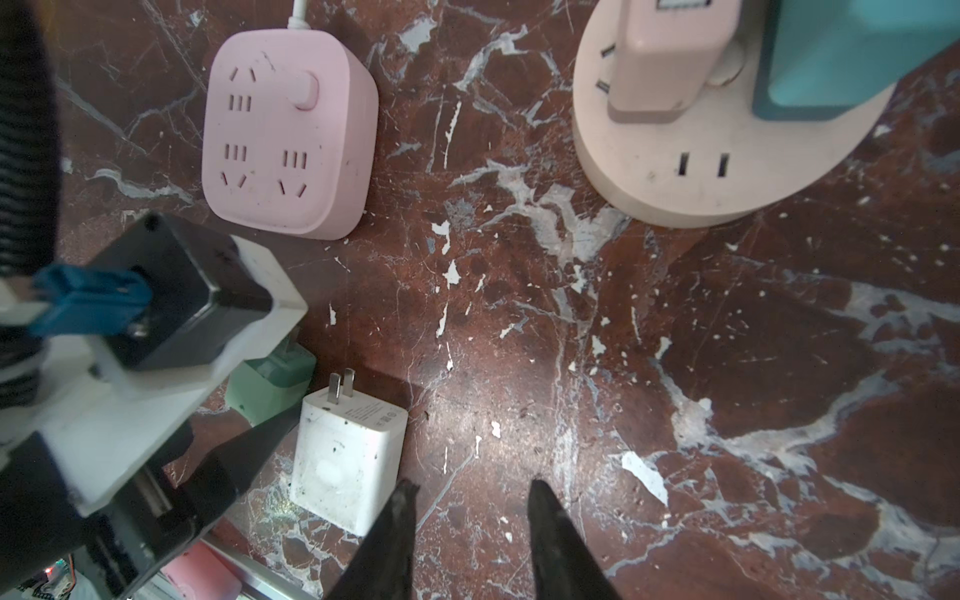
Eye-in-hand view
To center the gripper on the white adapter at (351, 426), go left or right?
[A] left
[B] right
[A] left
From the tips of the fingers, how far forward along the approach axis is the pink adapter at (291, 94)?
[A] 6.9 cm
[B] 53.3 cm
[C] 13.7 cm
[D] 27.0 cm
[C] 13.7 cm
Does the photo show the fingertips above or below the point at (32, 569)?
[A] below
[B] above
[B] above
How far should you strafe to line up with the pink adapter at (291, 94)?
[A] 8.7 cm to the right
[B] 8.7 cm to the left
[B] 8.7 cm to the left
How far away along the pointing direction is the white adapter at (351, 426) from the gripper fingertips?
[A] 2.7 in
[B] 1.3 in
[A] 2.7 in
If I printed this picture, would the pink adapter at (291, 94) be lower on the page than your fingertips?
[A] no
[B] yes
[A] no
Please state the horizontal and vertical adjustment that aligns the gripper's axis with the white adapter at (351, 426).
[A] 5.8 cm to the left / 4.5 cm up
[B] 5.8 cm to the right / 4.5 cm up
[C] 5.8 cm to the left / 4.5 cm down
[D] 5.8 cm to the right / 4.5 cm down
[C] 5.8 cm to the left / 4.5 cm down
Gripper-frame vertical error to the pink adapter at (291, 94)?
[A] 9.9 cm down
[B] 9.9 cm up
[B] 9.9 cm up
